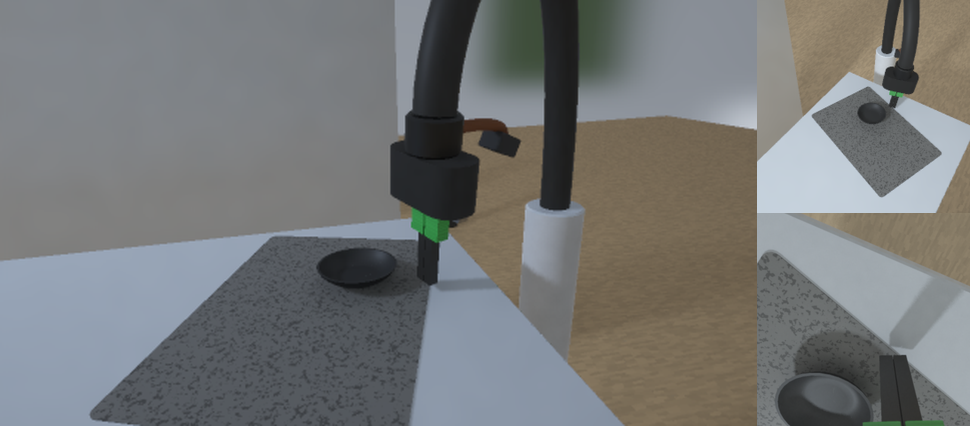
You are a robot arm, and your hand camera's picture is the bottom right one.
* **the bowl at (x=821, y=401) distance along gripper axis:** 0.01 meters
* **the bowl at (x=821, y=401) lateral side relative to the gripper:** left
